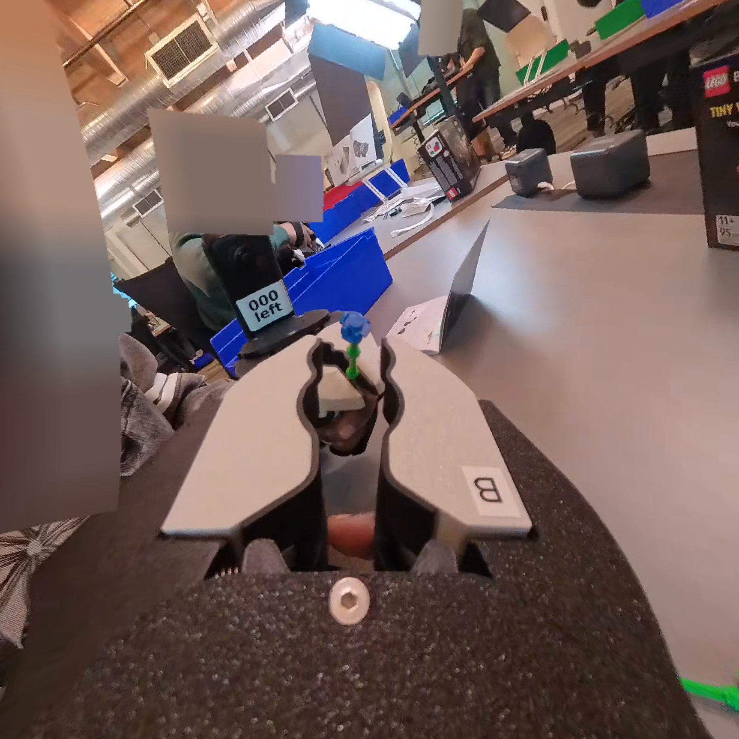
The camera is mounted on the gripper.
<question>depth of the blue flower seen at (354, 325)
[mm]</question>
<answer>128</answer>
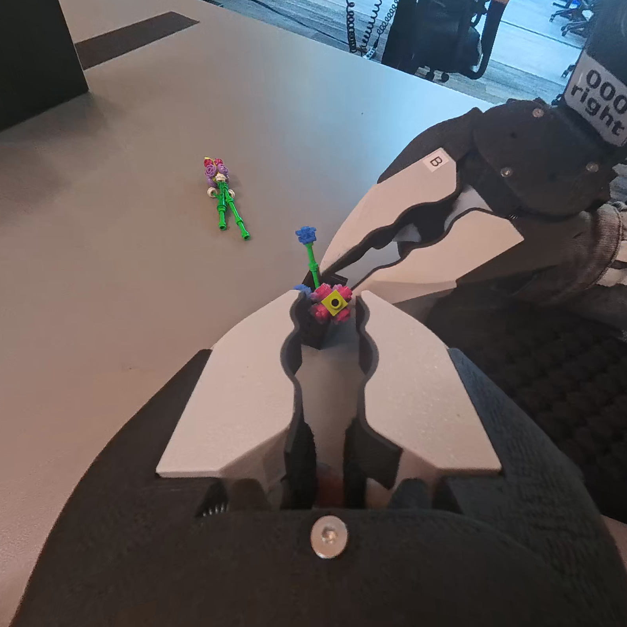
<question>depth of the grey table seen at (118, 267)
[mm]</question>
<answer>213</answer>
